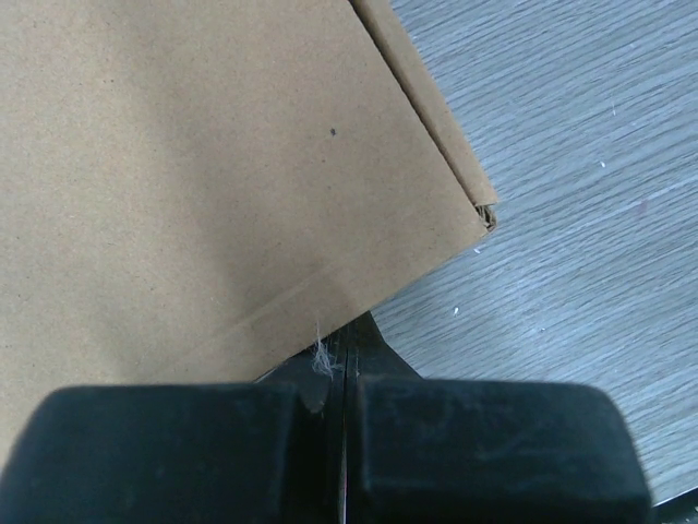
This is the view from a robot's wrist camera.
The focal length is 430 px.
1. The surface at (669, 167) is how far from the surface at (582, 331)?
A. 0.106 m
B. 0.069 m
B. 0.069 m
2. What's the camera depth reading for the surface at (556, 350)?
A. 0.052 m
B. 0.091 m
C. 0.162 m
C. 0.162 m
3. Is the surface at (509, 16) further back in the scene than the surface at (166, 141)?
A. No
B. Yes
B. Yes
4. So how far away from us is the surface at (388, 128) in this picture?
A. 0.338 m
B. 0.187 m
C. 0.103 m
C. 0.103 m
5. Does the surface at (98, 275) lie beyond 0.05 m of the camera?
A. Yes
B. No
A. Yes
